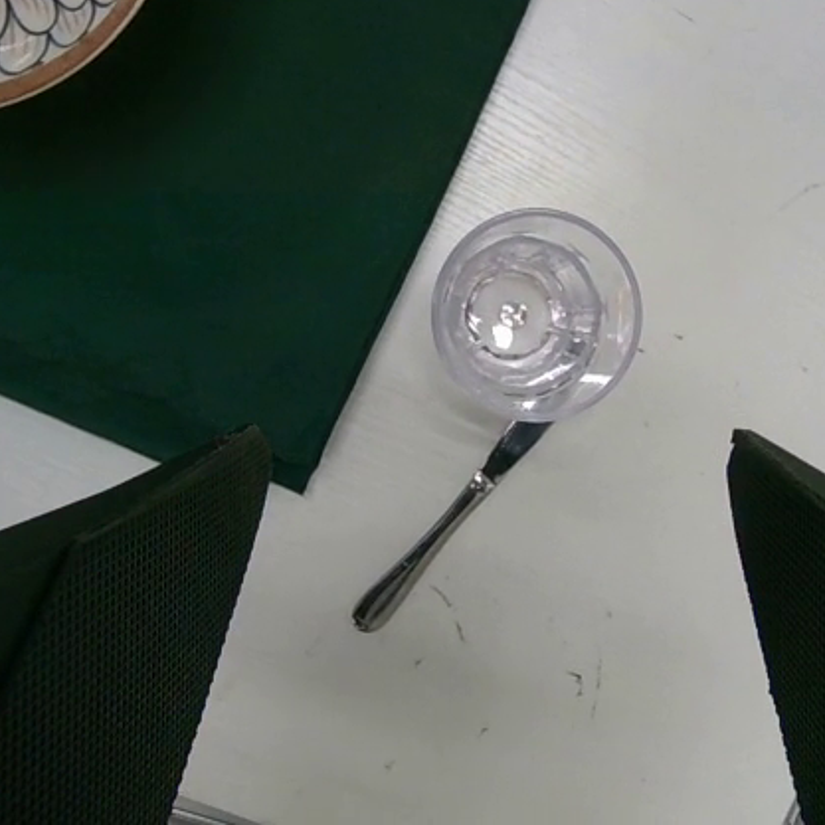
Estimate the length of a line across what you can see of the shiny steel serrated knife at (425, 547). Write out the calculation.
True size ≈ 13.3 cm
Opposite edges: (359, 627), (530, 424)
Apparent size = √((530 − 359)² + (627 − 424)²) = 265 px
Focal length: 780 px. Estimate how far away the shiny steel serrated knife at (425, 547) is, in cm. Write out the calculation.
Distance = focal length × true size ÷ apparent size = 780 × 13.3 ÷ 265 = 39.1 cm
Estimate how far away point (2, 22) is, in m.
0.303
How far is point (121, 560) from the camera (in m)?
0.097
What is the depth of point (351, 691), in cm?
39.0
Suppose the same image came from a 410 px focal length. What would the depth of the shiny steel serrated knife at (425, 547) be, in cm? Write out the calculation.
Distance = focal length × true size ÷ apparent size = 410 × 13.3 ÷ 265 = 20.6 cm
